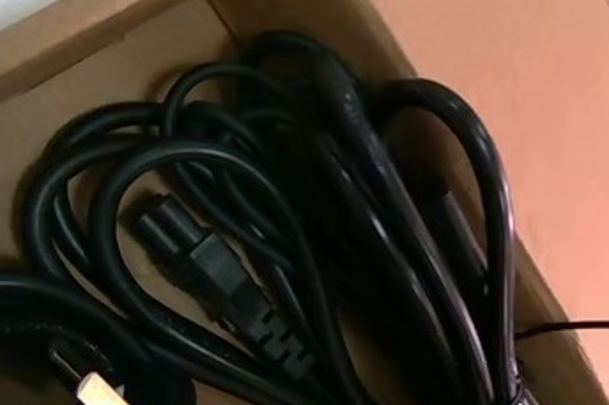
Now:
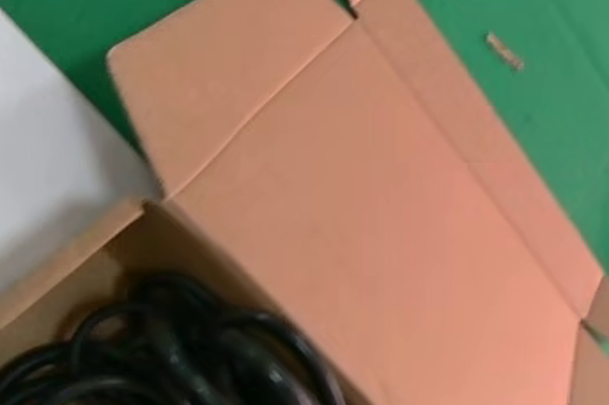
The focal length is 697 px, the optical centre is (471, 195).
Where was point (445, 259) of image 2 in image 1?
[588, 103]
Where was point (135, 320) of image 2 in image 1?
[248, 89]
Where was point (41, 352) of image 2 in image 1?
[127, 109]
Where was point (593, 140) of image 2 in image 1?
out of view
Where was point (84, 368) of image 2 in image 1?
[177, 132]
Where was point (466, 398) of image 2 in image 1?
[603, 263]
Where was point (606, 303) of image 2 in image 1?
out of view
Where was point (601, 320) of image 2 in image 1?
out of view
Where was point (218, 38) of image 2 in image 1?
out of view
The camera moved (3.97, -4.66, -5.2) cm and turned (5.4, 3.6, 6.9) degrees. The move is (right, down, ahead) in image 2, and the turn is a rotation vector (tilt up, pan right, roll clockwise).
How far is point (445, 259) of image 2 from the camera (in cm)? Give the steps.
In image 1: (588, 103)
Lens distortion: small
Without the rotation = (588, 103) rotated by (-5.4, -3.6, -6.9) degrees = (535, 159)
Disparity in y = 159 - 259 = -100 px
Pixels from centre = 159 - 195 = -36 px
Depth = (focal length × move down - pixels from centre × move ahead) / disparity = (697 × (-4.66) - (-36) × (-5.2)) / (-100) = (-3248.02 - 187.2) / (-100) = -3435.22 / (-100) = 34.4 cm
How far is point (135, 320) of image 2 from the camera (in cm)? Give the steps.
In image 1: (248, 89)
Lens distortion: small
Without the rotation = (248, 89) rotated by (-5.4, -3.6, -6.9) degrees = (193, 184)
Disparity in y = 184 - 320 = -136 px
Pixels from centre = 184 - 195 = -11 px
Depth = (focal length × move down - pixels from centre × move ahead) / disparity = (697 × (-4.66) - (-11) × (-5.2)) / (-136) = (-3248.02 - 57.2) / (-136) = -3305.22 / (-136) = 24.3 cm
